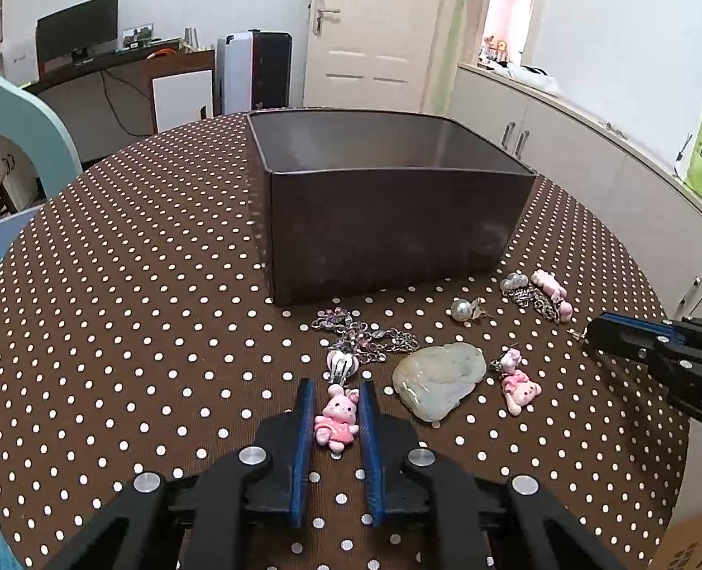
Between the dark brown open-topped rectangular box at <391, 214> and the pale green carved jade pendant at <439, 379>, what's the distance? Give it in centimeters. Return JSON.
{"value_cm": 7.2}

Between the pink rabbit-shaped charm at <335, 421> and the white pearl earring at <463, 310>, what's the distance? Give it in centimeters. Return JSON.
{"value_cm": 8.6}

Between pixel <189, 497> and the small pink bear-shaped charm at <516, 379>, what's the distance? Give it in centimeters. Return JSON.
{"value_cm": 13.7}

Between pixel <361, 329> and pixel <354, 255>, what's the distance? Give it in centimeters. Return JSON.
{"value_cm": 3.4}

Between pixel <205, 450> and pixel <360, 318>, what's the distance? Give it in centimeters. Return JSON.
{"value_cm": 9.2}

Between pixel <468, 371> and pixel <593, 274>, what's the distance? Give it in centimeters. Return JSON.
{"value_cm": 17.8}

